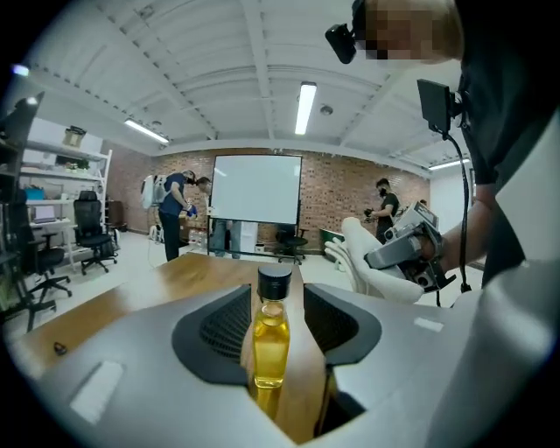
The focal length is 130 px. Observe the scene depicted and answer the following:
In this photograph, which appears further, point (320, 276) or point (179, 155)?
point (179, 155)

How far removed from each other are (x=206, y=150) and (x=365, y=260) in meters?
3.888

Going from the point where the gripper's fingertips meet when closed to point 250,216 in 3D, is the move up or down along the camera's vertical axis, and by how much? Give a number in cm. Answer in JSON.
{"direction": "up", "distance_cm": 11.8}

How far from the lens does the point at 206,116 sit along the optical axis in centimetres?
218.4

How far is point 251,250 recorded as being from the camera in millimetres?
2677

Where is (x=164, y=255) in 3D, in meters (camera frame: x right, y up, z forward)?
(-2.230, -0.662, 2.022)

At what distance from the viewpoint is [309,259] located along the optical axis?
9.008 ft

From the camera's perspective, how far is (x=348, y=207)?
3006 millimetres

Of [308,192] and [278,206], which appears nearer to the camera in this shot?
[278,206]

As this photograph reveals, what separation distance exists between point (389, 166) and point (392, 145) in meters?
0.634

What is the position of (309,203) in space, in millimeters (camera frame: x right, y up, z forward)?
(679, 423, 3000)

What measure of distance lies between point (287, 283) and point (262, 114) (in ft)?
10.200

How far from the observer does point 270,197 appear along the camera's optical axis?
1.632m

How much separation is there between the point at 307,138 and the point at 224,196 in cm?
257.5

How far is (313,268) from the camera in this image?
2.346 metres

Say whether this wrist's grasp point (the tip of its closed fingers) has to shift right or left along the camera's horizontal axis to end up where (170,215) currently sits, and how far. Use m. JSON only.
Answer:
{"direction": "left", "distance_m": 1.309}

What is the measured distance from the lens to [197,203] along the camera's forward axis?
2.933 metres

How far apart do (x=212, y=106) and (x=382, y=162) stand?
430.4 cm

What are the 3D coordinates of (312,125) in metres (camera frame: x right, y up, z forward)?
(0.726, 2.131, 2.504)

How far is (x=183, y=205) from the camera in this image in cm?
144.1

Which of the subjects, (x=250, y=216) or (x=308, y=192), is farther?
(x=308, y=192)

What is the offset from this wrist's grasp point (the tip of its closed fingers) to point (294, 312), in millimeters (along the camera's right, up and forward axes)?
(29, -182, 190)

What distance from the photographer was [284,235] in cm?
254.2

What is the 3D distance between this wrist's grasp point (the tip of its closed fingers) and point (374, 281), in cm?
11.3

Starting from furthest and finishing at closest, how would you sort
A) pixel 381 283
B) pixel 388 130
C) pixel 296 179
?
pixel 388 130 > pixel 296 179 > pixel 381 283

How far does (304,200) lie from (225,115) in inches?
101.62

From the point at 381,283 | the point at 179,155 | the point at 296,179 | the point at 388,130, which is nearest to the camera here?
the point at 381,283
